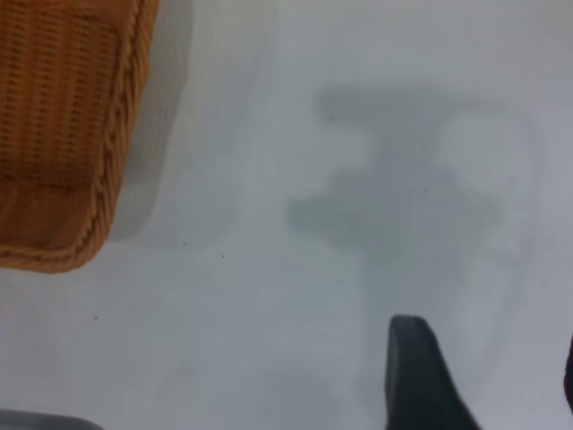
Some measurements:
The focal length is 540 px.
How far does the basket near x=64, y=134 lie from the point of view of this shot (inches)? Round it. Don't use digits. fifteen inches
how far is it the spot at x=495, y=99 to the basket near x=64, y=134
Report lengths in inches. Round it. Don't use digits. twelve inches
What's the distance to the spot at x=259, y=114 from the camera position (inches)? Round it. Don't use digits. sixteen inches
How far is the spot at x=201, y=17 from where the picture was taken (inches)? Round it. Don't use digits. fifteen inches
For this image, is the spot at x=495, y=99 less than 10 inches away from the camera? no
